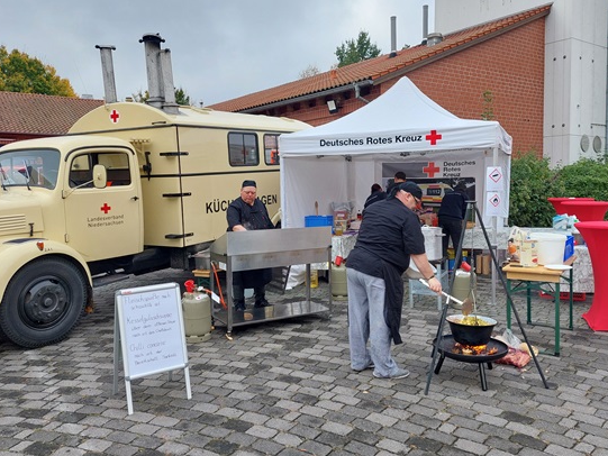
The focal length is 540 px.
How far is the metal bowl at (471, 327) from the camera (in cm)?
418.4
